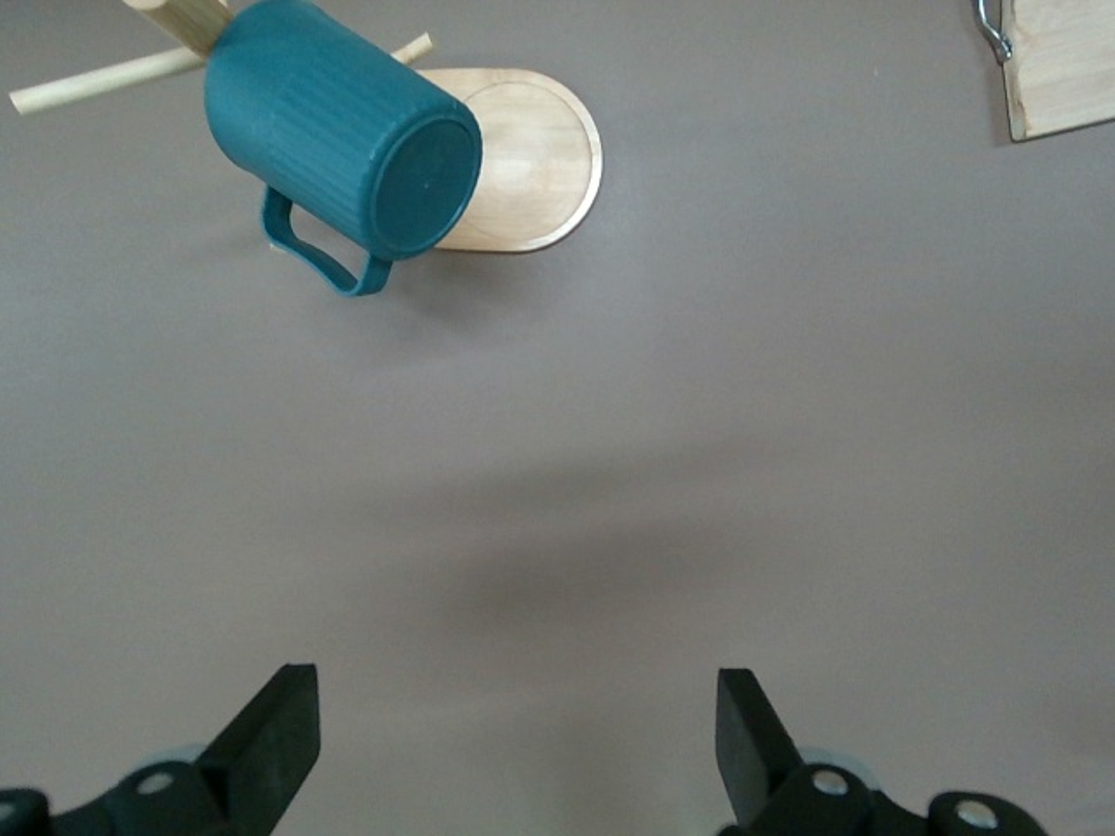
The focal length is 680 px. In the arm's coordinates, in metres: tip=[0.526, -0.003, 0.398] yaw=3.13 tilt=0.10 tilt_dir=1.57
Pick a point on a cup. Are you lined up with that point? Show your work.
Cup: pixel (342, 148)
Spot straight below the gripper: (549, 411)
Gap right in the image ≈ -0.074 m
Gap up in the image ≈ 0.152 m
Image right, in the arm's axes = (cos(yaw), sin(yaw)) = (cos(3.13), sin(3.13)) = (-1.000, 0.012)
Image up, in the arm's axes = (-sin(yaw), cos(yaw)) = (-0.012, -1.000)
Move = gap right * image right + gap up * image up = -0.074 * (-1.000, 0.012) + 0.152 * (-0.012, -1.000) = (0.072, -0.153) m
Target = tip + move = (0.526, -0.003) + (0.072, -0.153) = (0.598, -0.156) m
Distance to move = sqrt(0.072^2 + (-0.153)^2) = 0.169 m
Lined up (within 0.02 m)? 0.169 >= 0.02, so no
